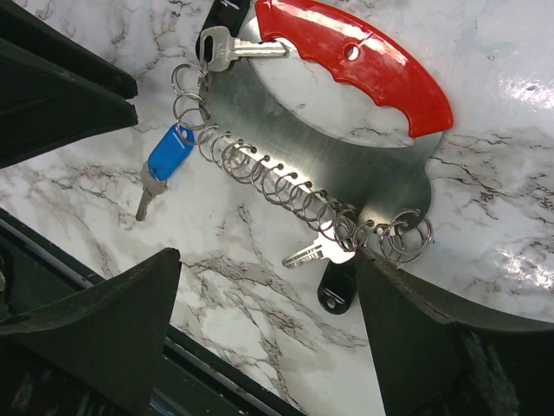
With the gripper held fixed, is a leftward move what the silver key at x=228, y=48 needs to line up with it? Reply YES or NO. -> NO
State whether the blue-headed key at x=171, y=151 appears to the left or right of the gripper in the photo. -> left
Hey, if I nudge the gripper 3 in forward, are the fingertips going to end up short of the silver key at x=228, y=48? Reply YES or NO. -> YES
